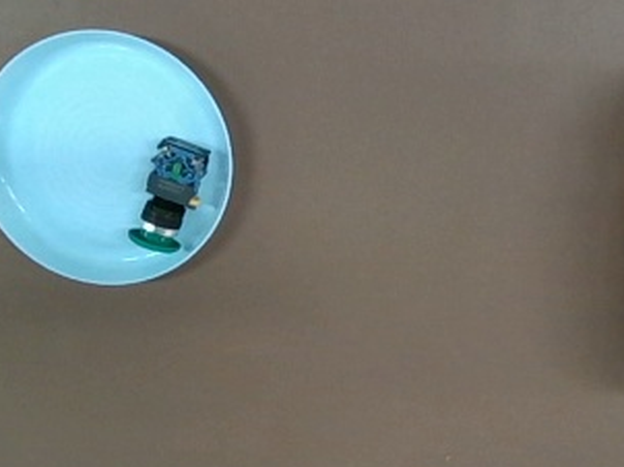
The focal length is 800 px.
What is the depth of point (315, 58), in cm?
57.3
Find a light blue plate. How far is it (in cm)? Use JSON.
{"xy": [73, 122], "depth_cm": 57.9}
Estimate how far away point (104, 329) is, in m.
0.617
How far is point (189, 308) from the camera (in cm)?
61.4
